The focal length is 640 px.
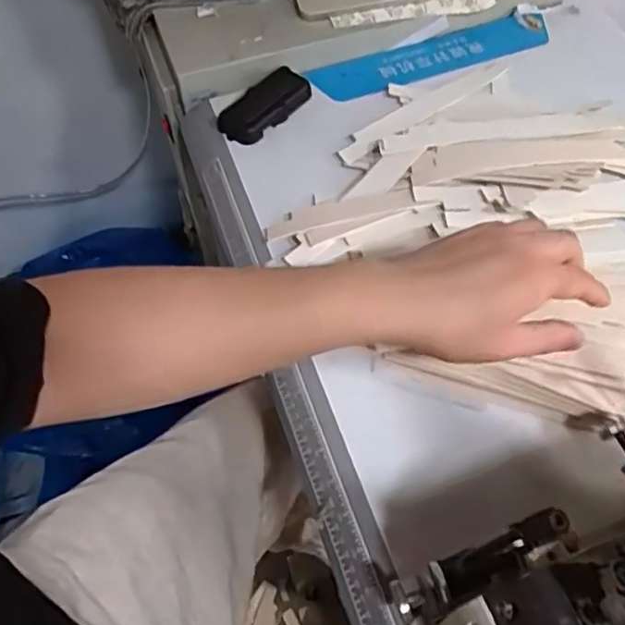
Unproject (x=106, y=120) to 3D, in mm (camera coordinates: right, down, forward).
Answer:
(-354, -331, 1081)

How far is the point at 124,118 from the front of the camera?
3.537ft

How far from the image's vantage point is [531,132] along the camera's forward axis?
0.610m

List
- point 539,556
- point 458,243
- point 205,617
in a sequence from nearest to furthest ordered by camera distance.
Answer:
point 539,556, point 458,243, point 205,617

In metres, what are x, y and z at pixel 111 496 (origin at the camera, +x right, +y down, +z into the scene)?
(-0.175, 0.159, 0.573)

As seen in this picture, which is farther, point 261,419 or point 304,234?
point 261,419

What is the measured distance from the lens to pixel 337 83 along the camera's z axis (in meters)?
0.695

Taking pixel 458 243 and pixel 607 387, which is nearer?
pixel 458 243

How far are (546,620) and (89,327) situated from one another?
0.279m

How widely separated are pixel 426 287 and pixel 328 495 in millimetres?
191

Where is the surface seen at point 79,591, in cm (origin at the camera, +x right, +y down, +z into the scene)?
(-18.2, 21.6, 51.9)

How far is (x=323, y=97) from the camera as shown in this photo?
0.683 meters

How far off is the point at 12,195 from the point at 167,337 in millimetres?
911

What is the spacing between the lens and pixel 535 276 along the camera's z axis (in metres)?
0.395

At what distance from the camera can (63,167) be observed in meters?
1.132

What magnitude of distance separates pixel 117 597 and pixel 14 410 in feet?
0.808

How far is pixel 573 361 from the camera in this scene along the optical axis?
0.496 meters

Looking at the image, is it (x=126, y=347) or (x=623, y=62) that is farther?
(x=623, y=62)

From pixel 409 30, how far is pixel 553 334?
443 millimetres

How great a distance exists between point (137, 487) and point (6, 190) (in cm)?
76.8

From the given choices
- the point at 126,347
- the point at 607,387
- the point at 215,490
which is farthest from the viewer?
the point at 215,490

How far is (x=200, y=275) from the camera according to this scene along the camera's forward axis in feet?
1.294

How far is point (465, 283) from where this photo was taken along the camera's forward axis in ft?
1.275
